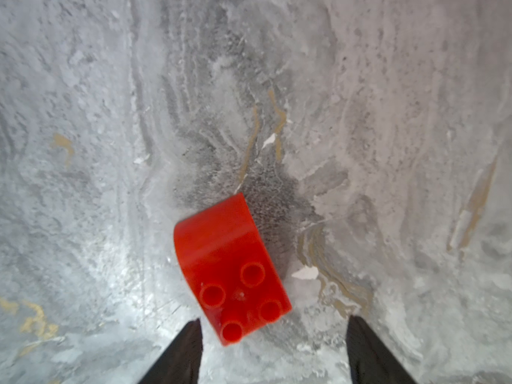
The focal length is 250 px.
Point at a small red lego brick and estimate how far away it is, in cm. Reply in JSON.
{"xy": [225, 261], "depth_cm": 9.2}
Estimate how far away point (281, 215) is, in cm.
11.3
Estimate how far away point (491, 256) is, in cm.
13.6
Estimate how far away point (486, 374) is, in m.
0.150
